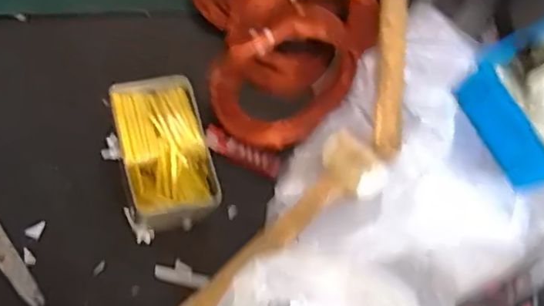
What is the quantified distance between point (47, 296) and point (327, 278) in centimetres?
26.6

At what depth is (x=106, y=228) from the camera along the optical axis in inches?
21.87

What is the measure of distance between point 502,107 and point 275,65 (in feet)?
0.758

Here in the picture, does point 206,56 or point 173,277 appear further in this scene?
point 206,56

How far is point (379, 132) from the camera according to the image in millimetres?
606

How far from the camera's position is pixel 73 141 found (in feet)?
1.910

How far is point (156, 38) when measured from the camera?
649mm

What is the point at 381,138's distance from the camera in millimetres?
601

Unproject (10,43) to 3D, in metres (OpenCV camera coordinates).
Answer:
(-0.284, -0.118, 0.608)

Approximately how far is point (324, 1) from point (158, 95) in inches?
8.92

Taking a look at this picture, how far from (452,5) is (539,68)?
0.609 feet

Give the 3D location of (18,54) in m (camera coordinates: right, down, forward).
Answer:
(-0.274, -0.106, 0.606)

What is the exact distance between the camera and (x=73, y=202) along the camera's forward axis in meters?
0.560

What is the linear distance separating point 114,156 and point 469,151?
0.360 m

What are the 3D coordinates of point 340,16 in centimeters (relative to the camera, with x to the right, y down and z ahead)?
(7.0, -15.0, 68.1)

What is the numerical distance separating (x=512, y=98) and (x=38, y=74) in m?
0.473

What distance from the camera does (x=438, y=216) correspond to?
1.967 feet

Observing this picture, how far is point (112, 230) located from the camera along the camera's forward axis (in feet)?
1.825

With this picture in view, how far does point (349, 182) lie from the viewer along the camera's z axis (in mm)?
602
